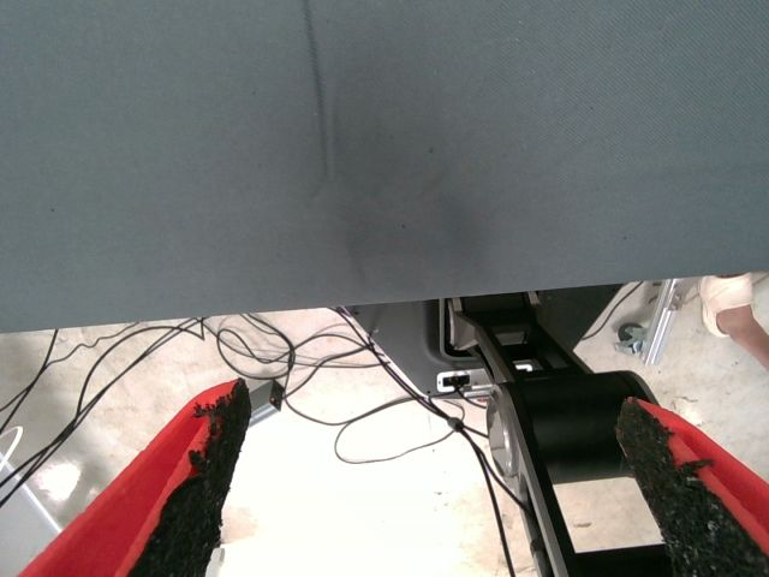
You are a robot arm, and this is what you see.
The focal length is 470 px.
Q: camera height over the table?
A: It's 0.208 metres up.
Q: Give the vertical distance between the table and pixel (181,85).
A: Its height is 0.000 metres.
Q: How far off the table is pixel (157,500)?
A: Its height is 0.165 metres.
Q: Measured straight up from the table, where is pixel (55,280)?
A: Its height is 0.000 metres.
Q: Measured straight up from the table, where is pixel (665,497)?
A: Its height is 0.160 metres.
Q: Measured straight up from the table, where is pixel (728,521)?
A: Its height is 0.172 metres.
